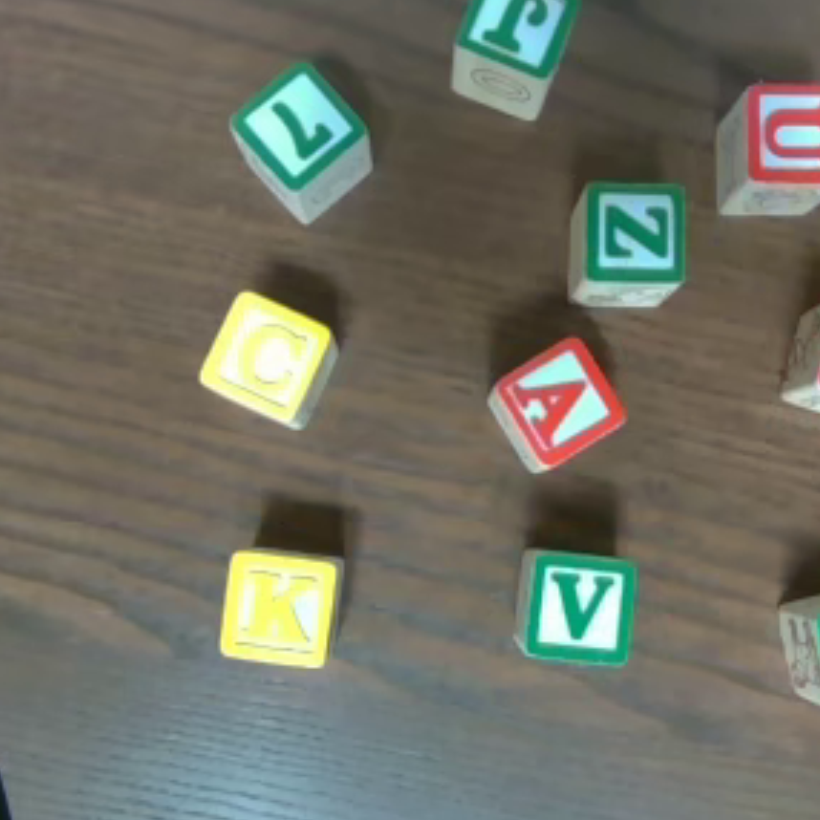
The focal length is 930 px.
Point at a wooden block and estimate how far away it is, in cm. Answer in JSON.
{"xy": [302, 133], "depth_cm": 26.9}
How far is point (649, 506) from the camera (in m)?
0.299
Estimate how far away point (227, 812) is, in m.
0.291
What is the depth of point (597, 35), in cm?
30.4
